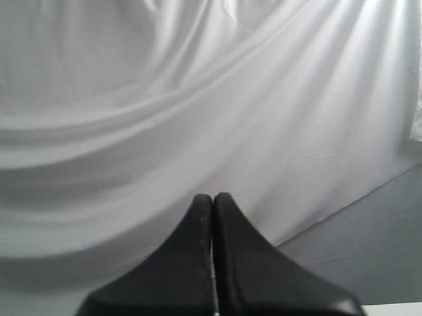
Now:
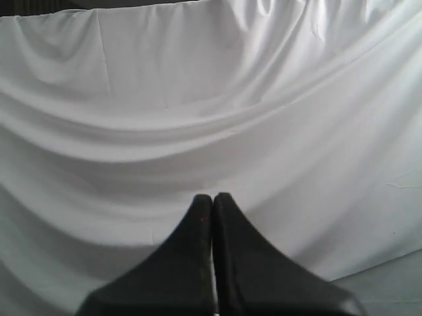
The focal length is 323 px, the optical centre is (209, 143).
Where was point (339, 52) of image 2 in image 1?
[251, 31]
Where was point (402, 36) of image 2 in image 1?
[307, 13]
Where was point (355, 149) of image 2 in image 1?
[273, 127]
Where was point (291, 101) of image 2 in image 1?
[210, 85]
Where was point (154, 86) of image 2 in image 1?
[59, 77]
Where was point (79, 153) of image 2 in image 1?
out of view
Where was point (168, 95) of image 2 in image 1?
[77, 87]
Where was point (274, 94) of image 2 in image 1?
[192, 78]
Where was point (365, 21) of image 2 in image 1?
[271, 0]
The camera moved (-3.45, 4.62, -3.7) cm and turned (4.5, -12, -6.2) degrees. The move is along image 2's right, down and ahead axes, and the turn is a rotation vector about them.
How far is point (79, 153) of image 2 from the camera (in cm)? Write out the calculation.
Same point in image 1: out of view, so can't triangulate
Depth by eye ≈ 133.0 cm
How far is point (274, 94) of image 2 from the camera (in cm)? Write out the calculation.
Same point in image 1: (192, 78)
Lens distortion: small
With the camera's turn undone = (192, 78) rotated by (-4.5, 12, 6.2) degrees = (266, 106)
Parallax in y = 106 - 94 = 12 px
Pixels from centre = 106 - 143 = -37 px
Depth = (focal length * move down - pixels from centre * move ahead) / parallax = (323 * 4.62 - (-37) * (-3.7)) / 12 = (1492.26 - 136.9) / 12 = 1355.36 / 12 = 112.9 cm
